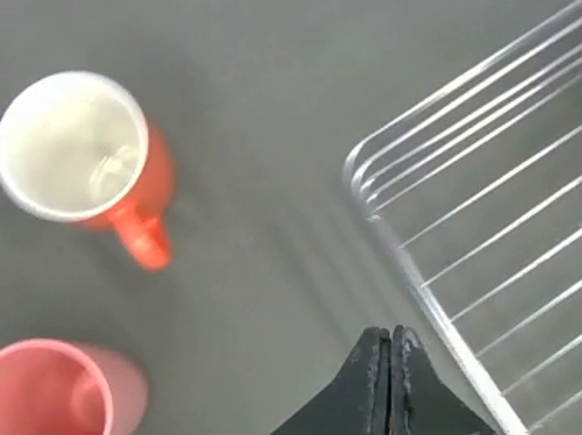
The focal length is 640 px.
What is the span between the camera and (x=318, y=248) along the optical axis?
0.457 m

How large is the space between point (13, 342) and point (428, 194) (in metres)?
0.305

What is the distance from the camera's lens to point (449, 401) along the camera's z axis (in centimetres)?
9.4

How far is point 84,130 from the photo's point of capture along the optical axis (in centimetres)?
43.1

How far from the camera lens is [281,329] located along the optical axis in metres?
0.449

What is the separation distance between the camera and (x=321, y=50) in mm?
482

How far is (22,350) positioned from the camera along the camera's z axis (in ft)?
1.188

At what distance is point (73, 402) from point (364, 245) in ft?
0.733

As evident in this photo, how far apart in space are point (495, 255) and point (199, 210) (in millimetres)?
213

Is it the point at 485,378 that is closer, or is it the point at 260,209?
the point at 485,378

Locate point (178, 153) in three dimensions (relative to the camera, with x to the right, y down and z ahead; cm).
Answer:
(-7.8, -4.5, 47.7)

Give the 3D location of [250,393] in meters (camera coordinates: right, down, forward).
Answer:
(-0.027, 0.121, 0.444)

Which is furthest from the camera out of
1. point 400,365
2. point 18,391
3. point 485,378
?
point 485,378

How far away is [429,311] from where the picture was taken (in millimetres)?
440

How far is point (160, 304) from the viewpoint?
18.10 inches

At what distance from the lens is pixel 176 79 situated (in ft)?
1.598

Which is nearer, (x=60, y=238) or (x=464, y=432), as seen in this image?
(x=464, y=432)

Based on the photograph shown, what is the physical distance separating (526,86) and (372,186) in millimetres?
138

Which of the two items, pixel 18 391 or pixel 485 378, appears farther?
pixel 485 378

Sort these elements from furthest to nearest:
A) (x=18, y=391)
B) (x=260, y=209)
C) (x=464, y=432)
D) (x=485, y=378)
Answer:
(x=260, y=209)
(x=485, y=378)
(x=18, y=391)
(x=464, y=432)

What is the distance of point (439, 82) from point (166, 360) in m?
0.278

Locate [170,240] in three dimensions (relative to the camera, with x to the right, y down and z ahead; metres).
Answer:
(-0.083, 0.017, 0.467)

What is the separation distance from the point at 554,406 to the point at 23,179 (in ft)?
1.205
